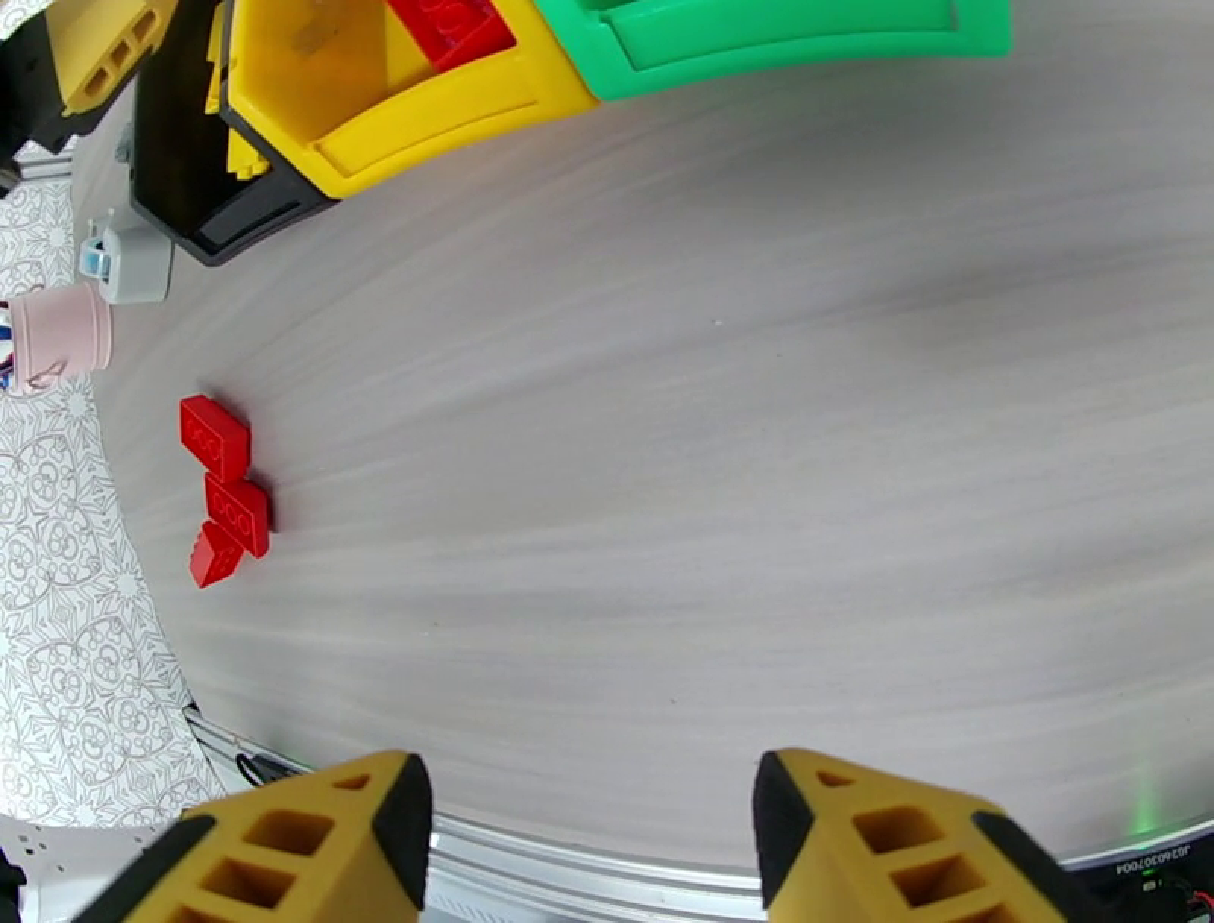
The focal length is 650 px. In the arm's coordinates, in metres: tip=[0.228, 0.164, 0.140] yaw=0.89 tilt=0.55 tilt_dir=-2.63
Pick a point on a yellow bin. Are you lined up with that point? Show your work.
Yellow bin: pixel (331, 78)
Spot straight below the gripper: (810, 521)
Gap right in the image ≈ -0.173 m
Gap up in the image ≈ 0.165 m
Image right, in the arm's axes = (cos(yaw), sin(yaw)) = (cos(0.89), sin(0.89)) = (0.629, 0.777)
Image up, in the arm's axes = (-sin(yaw), cos(yaw)) = (-0.777, 0.629)
Move = gap right × image right + gap up × image up = -0.173 × (0.629, 0.777) + 0.165 × (-0.777, 0.629) = (-0.237, -0.031) m
New position = tip + move = (0.228, 0.164) + (-0.237, -0.031) = (-0.009, 0.133) m
Distance to move = √((-0.237)² + (-0.031)²) = 0.239 m
Lined up (within 0.02 m)? 0.239 ≥ 0.02, so no
